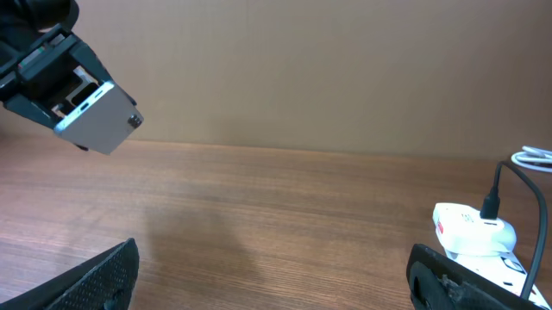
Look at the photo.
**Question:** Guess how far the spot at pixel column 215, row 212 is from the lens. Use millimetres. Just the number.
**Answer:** 435

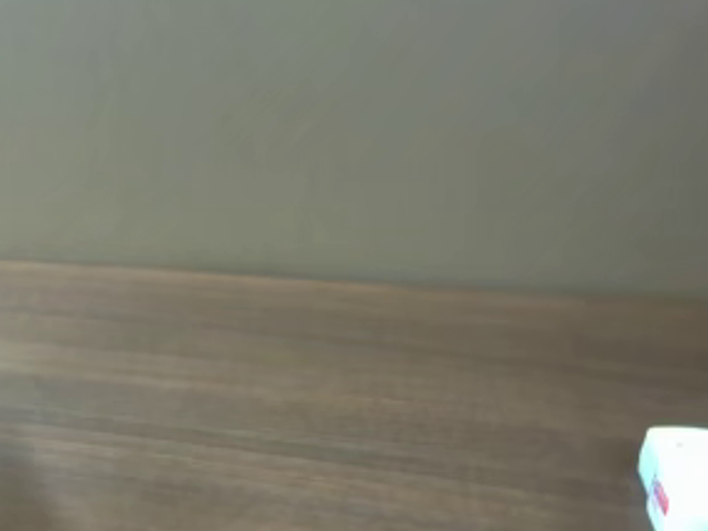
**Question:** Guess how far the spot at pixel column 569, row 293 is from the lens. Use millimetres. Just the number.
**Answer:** 631

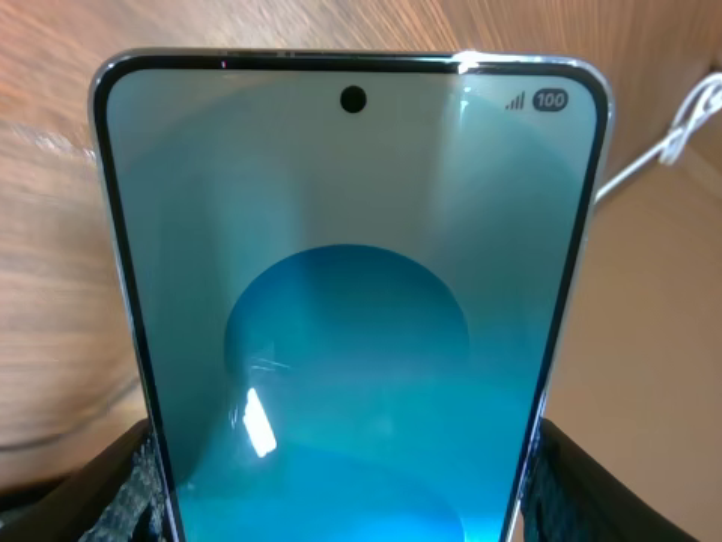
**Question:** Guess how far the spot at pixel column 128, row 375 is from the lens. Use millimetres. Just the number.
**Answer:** 368

